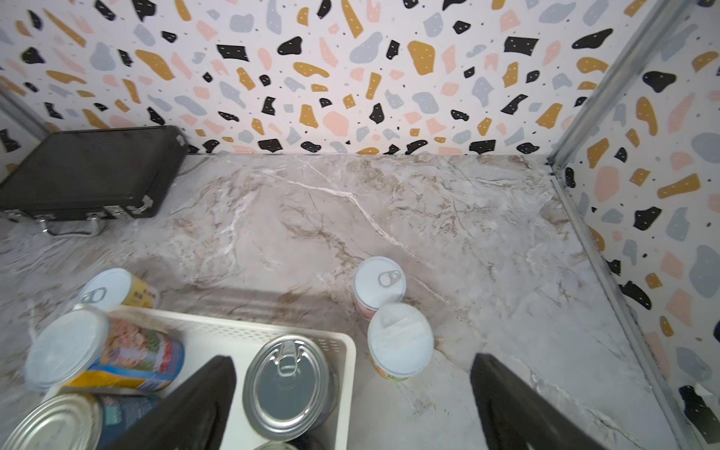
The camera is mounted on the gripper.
Which is farther away in this picture, the pink can near (380, 284) or the yellow-green can near (400, 343)? -> the pink can
What depth would a depth sensor at the camera report for the point at (621, 63)? (Unit: cm) -> roughly 42.5 cm
dist the yellow-green can near (400, 343) to the pink can near (380, 284)? (Unit: cm) -> roughly 8.3 cm
is the blue tin near (287, 384) closer than 40 cm to the camera -> yes
Checking: how far is the point at (140, 39) from my camera right now? (Unit: cm) -> roughly 45.1 cm
Tell me the distance from the camera to the point at (441, 180). (Unit: cm) -> roughly 53.3 cm
